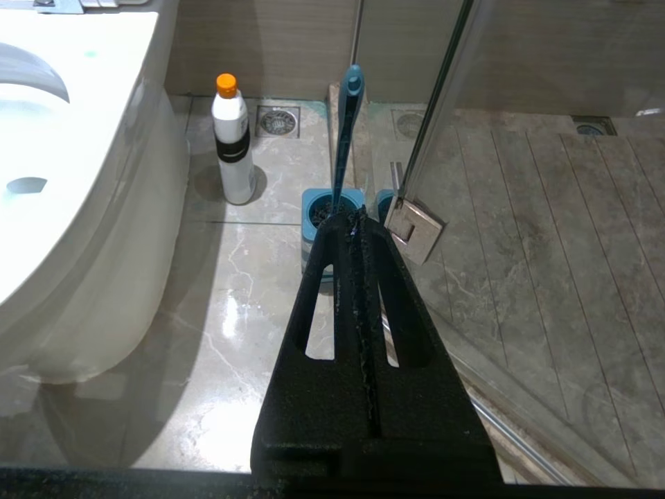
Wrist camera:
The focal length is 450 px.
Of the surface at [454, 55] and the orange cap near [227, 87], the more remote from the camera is the orange cap near [227, 87].
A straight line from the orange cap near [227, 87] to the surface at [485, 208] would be 42.4 cm long.
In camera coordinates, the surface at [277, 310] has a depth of 75.1 cm.
